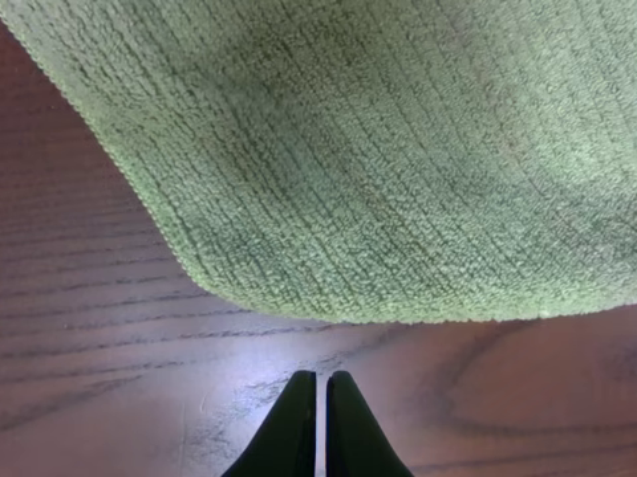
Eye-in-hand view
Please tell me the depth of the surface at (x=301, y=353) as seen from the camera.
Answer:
17.5 centimeters
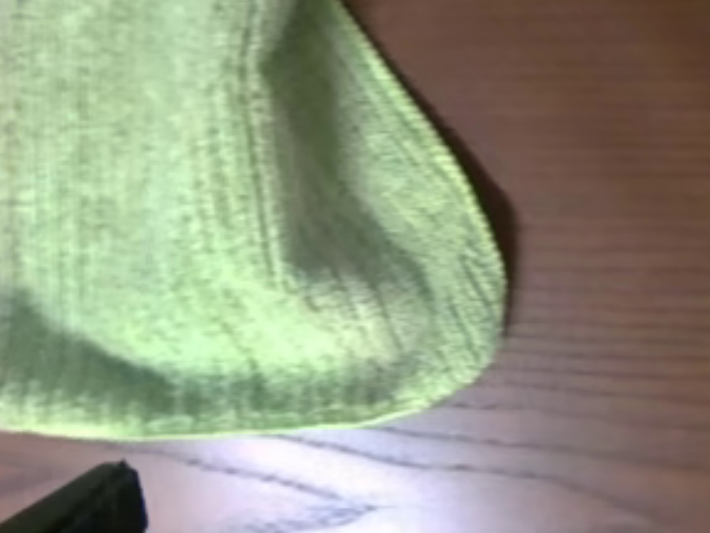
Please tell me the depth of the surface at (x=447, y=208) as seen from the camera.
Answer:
22.7 centimeters
